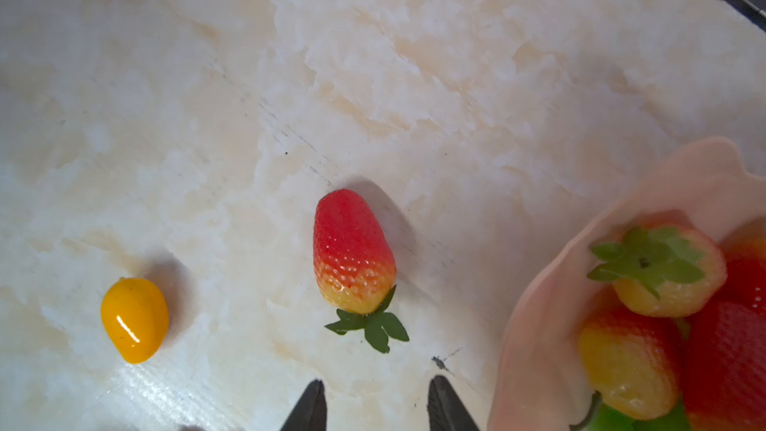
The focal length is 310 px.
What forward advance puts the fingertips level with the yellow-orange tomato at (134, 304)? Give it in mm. Roughly 53 millimetres.
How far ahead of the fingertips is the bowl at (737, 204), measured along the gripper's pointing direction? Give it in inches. Roughly 2.8 inches.
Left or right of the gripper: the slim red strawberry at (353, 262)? Left.
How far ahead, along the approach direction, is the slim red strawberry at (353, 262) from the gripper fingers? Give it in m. Roughly 0.063 metres.
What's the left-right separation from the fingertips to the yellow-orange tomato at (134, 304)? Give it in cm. 11.9 centimetres left.
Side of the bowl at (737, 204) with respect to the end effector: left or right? Right.
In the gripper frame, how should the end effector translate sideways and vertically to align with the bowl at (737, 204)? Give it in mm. 166 millimetres right / 31 millimetres up.
